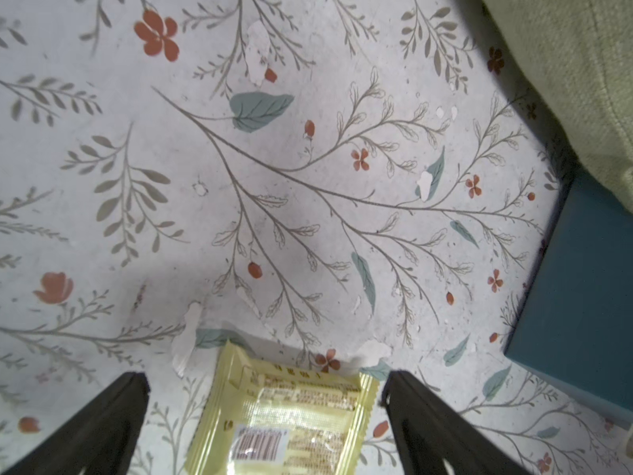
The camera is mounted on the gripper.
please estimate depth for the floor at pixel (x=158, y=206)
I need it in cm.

10.1 cm

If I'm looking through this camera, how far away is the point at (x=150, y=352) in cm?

10.2 cm

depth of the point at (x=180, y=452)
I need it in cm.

10.8 cm

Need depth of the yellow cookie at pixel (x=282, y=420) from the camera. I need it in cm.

11.4 cm

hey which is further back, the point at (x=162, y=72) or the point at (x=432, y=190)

the point at (x=432, y=190)

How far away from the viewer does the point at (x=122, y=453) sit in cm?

7.4 cm

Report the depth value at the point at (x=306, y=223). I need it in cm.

13.3 cm

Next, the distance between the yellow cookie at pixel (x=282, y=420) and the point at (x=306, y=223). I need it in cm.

8.3 cm

